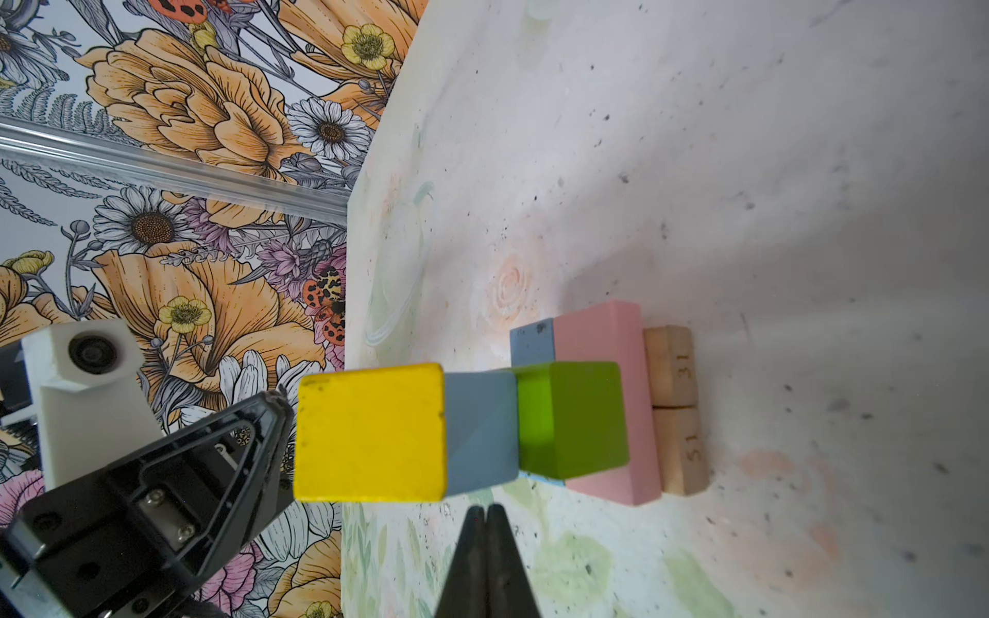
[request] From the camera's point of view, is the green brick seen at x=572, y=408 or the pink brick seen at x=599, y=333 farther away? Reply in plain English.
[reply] My answer is the pink brick.
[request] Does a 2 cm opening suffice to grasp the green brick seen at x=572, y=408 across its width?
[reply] no
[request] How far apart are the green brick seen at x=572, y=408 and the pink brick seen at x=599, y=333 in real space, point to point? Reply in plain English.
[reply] It comes to 3.2 cm.
